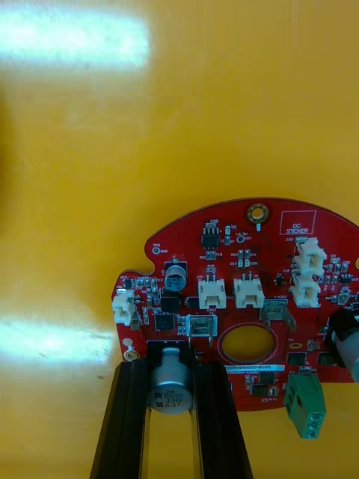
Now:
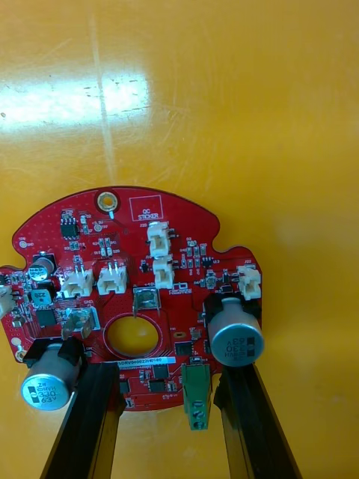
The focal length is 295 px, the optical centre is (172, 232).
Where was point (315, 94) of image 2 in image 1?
out of view
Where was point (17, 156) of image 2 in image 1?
[92, 110]
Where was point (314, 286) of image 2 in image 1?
out of view
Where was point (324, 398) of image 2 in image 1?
[337, 415]
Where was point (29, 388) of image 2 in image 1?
moved
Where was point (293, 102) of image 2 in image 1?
out of view
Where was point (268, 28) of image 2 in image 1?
out of view
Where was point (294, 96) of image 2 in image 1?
out of view
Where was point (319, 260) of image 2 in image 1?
out of view
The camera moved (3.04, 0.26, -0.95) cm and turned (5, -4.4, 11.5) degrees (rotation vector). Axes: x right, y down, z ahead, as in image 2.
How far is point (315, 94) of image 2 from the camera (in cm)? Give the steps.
Same point in image 1: out of view, so can't triangulate
Estimated depth: about 9.5 cm
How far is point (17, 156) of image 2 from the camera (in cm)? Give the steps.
Same point in image 1: (92, 110)
Lens distortion: small
Corrected for the turn = (92, 110) rotated by (-5, 4.4, -11.5) degrees = (99, 156)
Disparity in x = 99 - 17 = 82 px
Pixels from centre = 99 - 172 = -73 px
Depth = (focal length * move right - pixels from centre * move ahead) / disparity = (295 * 3.04 - (-73) * (-0.95)) / 82 = (896.8 - 69.35) / 82 = 827.45 / 82 = 10.1 cm
